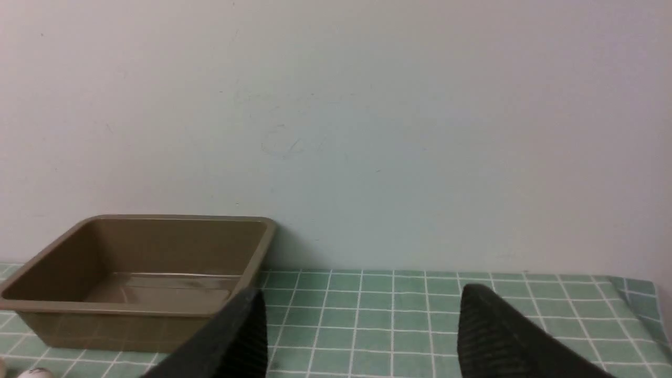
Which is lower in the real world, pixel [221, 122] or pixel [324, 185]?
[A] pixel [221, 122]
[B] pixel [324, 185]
[B]
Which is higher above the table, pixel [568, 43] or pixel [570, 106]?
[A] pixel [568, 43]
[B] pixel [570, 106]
[A]
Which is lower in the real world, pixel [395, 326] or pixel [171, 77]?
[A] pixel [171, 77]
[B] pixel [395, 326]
[B]
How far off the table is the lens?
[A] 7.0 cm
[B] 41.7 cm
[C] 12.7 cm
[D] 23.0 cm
[B]
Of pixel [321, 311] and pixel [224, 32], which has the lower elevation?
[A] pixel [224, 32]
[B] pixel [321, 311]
[B]
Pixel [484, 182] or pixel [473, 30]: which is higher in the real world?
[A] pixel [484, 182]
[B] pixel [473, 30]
[B]
